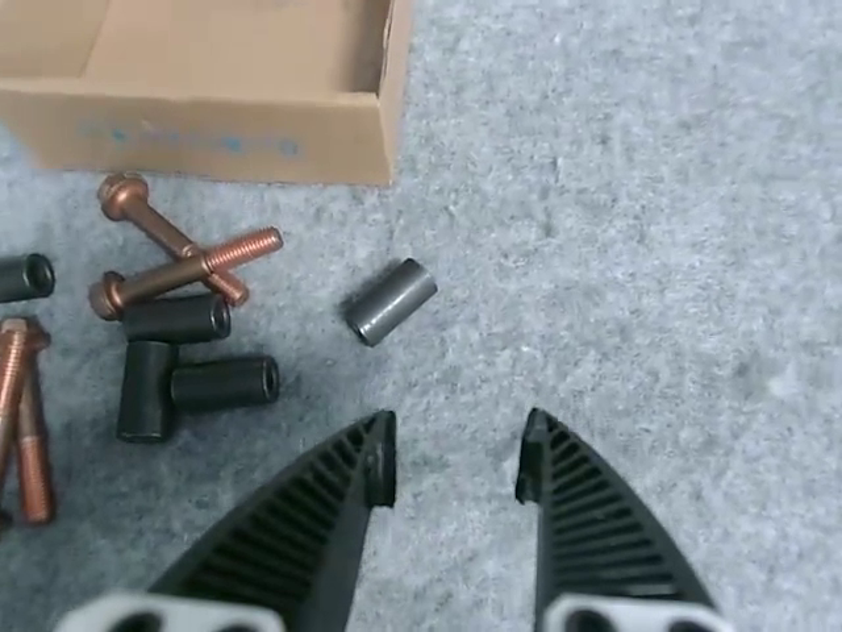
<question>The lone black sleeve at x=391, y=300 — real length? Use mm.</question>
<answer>36mm</answer>
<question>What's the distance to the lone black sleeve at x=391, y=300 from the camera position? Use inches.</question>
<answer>8.6in</answer>
